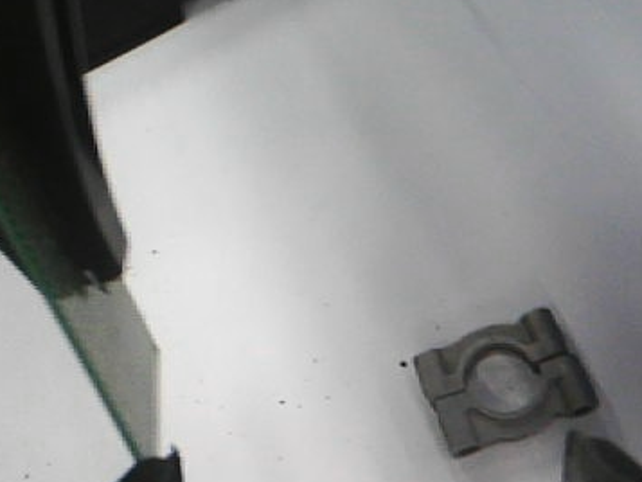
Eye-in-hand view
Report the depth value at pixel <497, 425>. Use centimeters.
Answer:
29.4 cm.
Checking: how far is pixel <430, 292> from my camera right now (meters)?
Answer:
0.335 m.
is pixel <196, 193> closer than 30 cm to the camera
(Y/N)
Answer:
N.
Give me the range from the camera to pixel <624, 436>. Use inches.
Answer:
11.4 in.
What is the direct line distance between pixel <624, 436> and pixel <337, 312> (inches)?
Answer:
4.5 in.
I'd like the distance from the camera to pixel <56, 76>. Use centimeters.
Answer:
16.3 cm.
